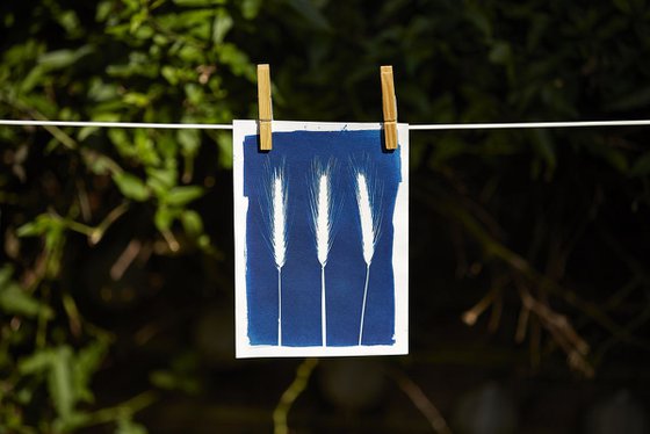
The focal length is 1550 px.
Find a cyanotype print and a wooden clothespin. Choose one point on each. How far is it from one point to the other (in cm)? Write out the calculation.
Cyanotype print: at (319, 241), depth ~ 132.6 cm
Wooden clothespin: at (265, 107), depth ~ 130.8 cm
Difference across the image ~ 12.3 cm
Depth difference = 132.6 - 130.8 = 1.8 cm
Straight-line distance = sqrt(difference across the image**2 + depth difference**2) = sqrt(12.3**2 + 1.8**2) = 12.4 cm
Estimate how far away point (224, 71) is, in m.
1.629
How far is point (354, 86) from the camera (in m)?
1.683
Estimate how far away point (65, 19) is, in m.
1.668
